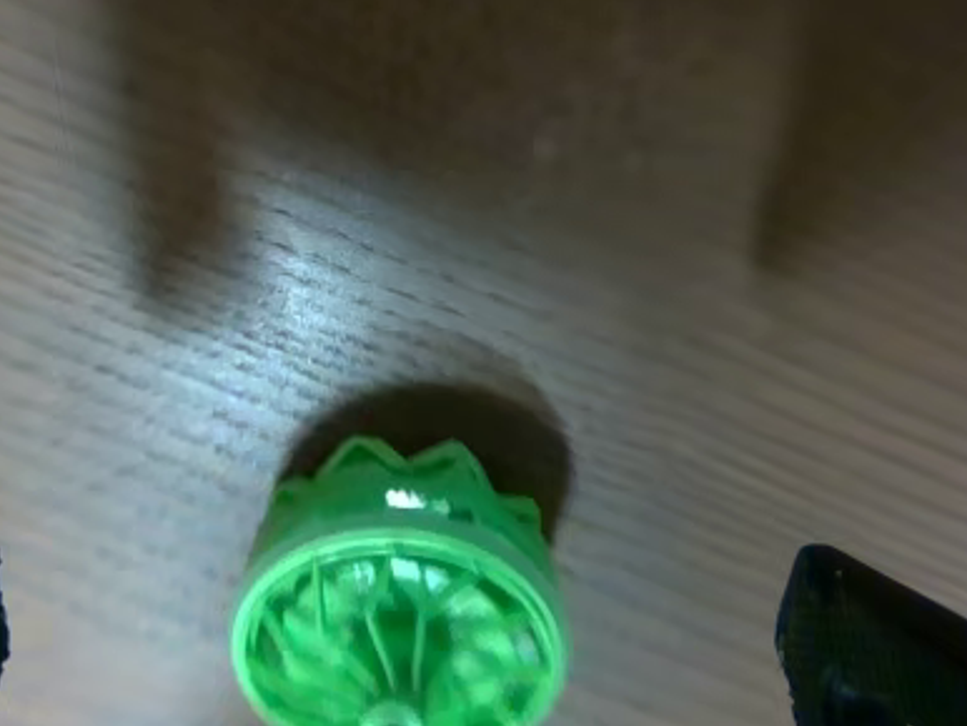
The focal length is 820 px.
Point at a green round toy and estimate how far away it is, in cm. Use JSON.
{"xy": [399, 617], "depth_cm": 11.7}
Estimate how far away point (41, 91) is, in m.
0.112
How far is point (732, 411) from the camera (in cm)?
12.6
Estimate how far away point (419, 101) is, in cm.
10.9
